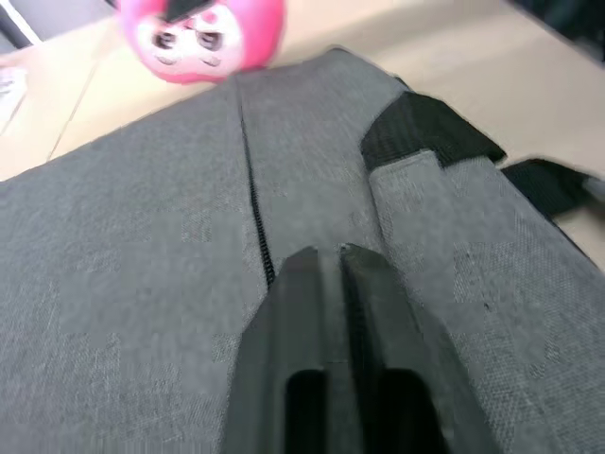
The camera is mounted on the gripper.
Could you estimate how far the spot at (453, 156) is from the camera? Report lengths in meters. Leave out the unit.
0.115
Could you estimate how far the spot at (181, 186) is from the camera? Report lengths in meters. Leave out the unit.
0.148
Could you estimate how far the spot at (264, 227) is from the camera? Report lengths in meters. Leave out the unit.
0.118
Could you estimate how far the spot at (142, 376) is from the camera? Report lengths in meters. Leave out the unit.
0.095
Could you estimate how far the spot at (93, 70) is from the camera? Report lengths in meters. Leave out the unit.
0.464
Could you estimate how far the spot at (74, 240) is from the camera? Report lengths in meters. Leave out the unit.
0.146
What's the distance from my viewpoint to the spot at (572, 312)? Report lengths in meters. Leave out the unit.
0.079
